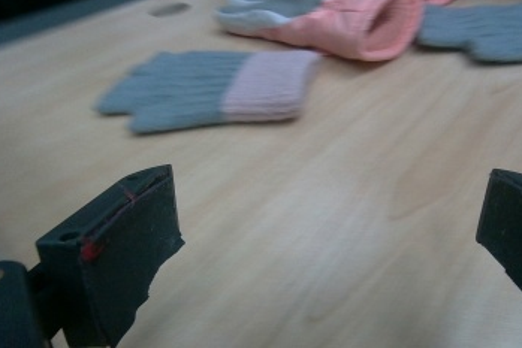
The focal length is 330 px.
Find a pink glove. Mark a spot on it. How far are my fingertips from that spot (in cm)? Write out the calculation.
Where the fingertips would meet: at (325, 190), depth ≈ 11.4 cm
Pink glove: at (355, 23), depth ≈ 22.5 cm
Forward = object depth - fingertip depth = 22.5 - 11.4 = 11.1 cm
Right of the fingertips ≈ 3.0 cm
Down from the fingertips ≈ -10.9 cm
Distance = √(forward² + right² + down²) = √(11.1² + 3.0² + (-10.9)²) = 15.8 cm
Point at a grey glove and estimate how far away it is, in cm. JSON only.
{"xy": [207, 87], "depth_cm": 23.3}
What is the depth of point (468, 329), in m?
0.11
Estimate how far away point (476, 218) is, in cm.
14.6
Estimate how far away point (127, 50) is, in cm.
32.7
